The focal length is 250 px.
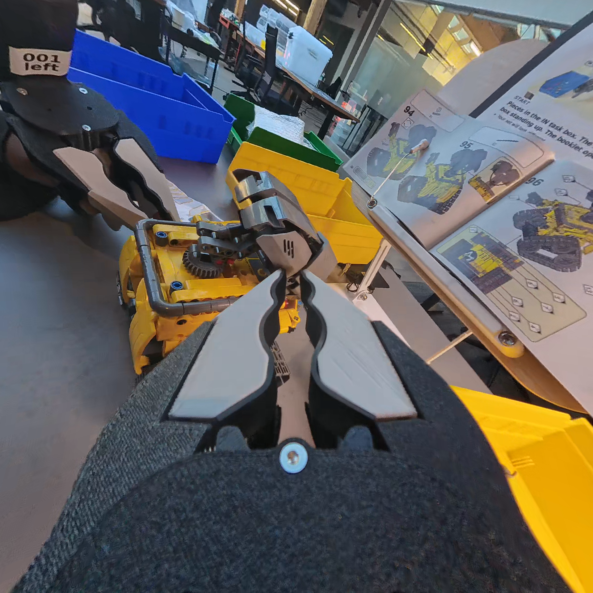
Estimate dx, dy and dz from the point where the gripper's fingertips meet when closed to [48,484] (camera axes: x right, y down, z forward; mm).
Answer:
(-153, 130, 1)

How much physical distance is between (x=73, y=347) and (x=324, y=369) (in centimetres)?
23.6

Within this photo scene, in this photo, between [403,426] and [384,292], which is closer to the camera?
[403,426]

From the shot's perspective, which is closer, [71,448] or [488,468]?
[488,468]

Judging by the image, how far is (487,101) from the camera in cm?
26.7

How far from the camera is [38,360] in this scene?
0.191 metres

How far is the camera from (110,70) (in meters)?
0.486

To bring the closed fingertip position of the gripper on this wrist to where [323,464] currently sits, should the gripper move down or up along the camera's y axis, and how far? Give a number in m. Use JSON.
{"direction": "down", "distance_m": 0.048}

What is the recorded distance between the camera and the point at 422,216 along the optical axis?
0.256m

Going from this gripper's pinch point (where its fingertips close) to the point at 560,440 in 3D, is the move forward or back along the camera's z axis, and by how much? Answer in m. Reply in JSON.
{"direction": "forward", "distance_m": 0.154}

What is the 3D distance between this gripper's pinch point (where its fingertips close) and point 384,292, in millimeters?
405

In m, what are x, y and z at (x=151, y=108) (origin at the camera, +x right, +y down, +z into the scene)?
(-0.236, -0.305, 0.405)

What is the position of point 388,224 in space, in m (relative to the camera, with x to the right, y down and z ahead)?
(0.101, -0.080, 0.275)

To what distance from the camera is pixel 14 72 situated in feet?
0.631

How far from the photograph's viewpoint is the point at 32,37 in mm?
174

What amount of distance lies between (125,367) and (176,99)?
25.77 inches

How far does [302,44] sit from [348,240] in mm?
4228

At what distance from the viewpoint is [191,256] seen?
0.170 metres

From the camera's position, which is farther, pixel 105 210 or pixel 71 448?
pixel 105 210

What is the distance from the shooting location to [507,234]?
0.711ft

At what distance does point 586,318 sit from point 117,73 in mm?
793

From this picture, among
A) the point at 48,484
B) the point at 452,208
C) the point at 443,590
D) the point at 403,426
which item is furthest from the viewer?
the point at 452,208

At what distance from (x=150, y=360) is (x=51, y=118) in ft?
0.702

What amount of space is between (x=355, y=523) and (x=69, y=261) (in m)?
0.333

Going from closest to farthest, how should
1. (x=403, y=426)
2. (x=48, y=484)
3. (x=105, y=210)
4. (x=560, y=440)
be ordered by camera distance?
1. (x=403, y=426)
2. (x=48, y=484)
3. (x=105, y=210)
4. (x=560, y=440)

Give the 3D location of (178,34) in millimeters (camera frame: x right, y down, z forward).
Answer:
(-860, -1916, 1821)

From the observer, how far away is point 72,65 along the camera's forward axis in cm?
45.0
